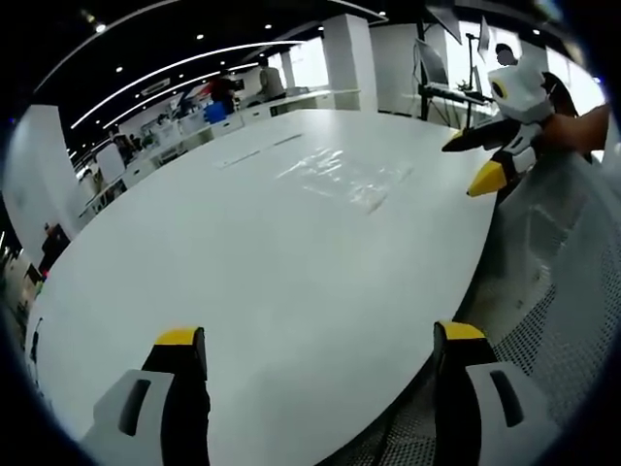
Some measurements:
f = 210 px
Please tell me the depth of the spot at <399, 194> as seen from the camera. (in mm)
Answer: 289 mm.
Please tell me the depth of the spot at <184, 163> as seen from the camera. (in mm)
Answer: 677 mm.
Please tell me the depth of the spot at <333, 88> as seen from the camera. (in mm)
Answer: 3750 mm.
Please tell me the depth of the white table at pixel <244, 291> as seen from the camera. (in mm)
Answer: 199 mm.
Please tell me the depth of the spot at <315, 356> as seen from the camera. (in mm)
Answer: 143 mm.
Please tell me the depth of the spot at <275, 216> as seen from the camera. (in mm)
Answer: 291 mm.
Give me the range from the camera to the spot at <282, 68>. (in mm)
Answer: 4168 mm.
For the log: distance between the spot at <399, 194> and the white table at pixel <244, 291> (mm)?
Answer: 251 mm.
